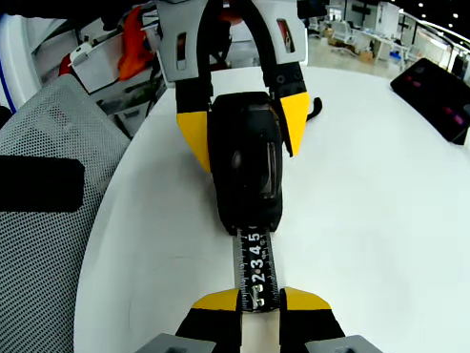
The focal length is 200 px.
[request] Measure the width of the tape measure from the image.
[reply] ~24 mm
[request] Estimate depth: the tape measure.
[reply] ~115 mm
